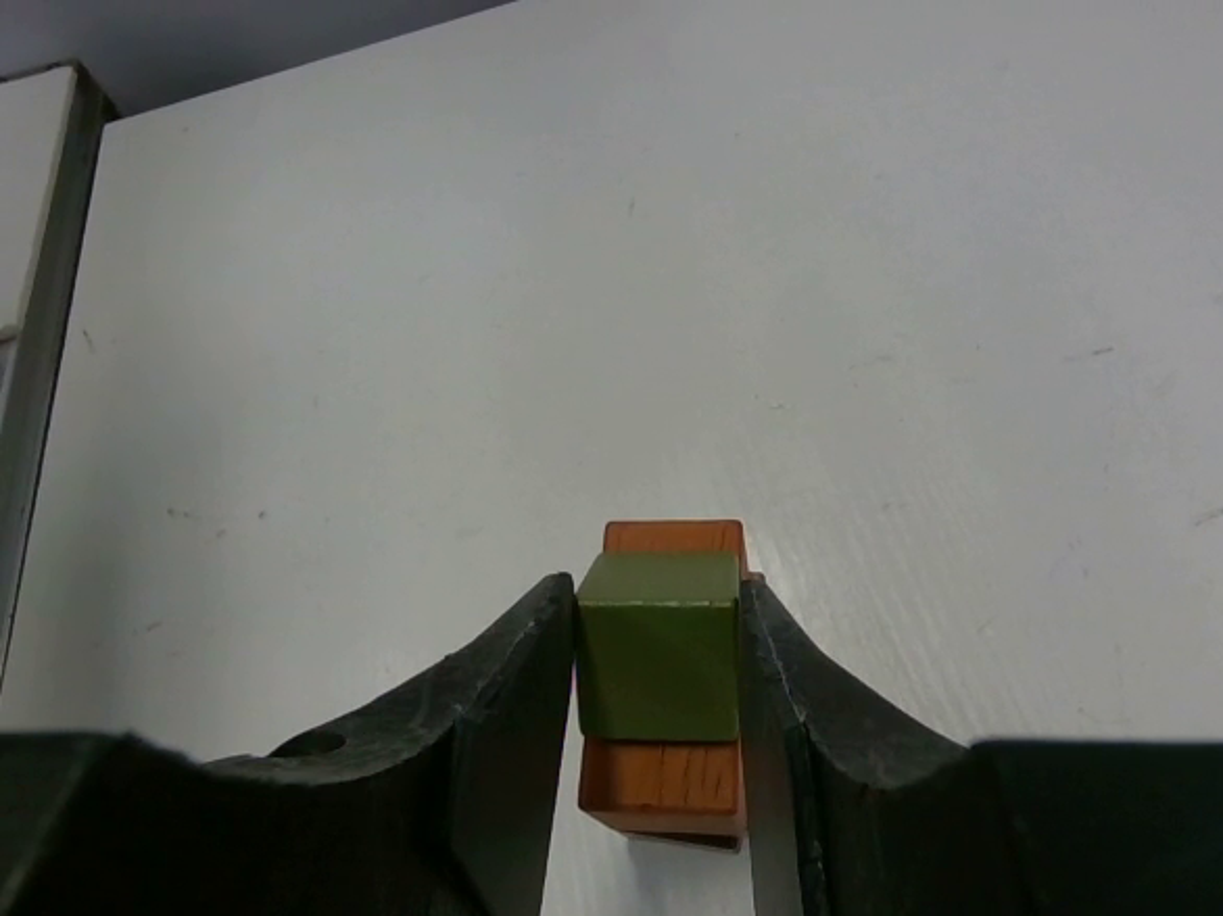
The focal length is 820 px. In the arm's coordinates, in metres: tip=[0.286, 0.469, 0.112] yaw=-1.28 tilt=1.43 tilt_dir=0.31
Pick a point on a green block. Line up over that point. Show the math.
Green block: at (656, 645)
Going straight down, the gripper lands at: (654, 599)
Error right in the image ≈ 0.001 m
Error up in the image ≈ -0.008 m
Image right, in the arm's axes = (cos(yaw), sin(yaw)) = (cos(-1.28), sin(-1.28)) = (0.287, -0.958)
Image up, in the arm's axes = (-sin(yaw), cos(yaw)) = (0.958, 0.287)
Move = error right × image right + error up × image up = 0.001 × (0.287, -0.958) + (-0.008) × (0.958, 0.287) = (-0.007, -0.003) m
New position = tip + move = (0.286, 0.469) + (-0.007, -0.003) = (0.279, 0.466) m
Distance to move = √((-0.007)² + (-0.003)²) = 0.008 m
Lined up before moving (within 0.02 m)? 0.008 < 0.02, so yes
